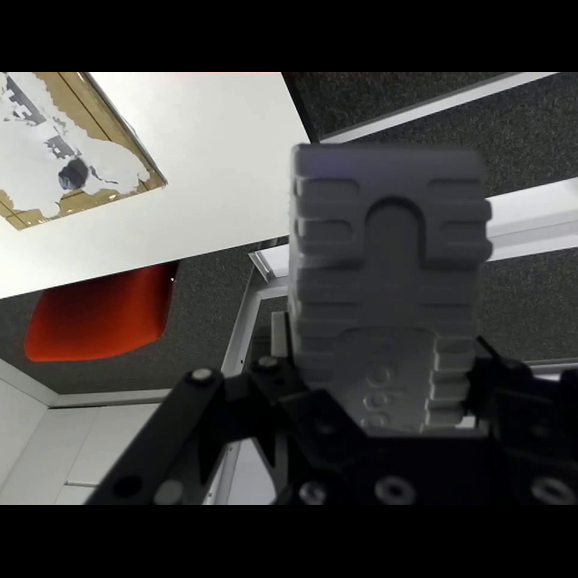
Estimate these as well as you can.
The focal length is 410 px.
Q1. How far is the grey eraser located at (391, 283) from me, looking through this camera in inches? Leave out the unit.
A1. 4.9

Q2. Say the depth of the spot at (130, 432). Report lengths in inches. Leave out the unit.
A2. 110.0

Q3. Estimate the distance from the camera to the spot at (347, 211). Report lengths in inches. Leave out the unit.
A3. 4.7

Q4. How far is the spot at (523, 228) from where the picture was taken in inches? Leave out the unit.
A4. 22.1

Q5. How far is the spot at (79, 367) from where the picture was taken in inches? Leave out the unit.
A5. 113.0

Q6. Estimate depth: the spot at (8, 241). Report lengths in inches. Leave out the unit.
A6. 26.2

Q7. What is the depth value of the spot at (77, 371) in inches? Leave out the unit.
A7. 114.6

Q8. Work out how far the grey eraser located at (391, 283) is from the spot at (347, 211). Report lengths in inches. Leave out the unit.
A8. 1.0

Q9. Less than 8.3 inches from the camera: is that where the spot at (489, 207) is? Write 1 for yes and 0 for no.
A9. 1

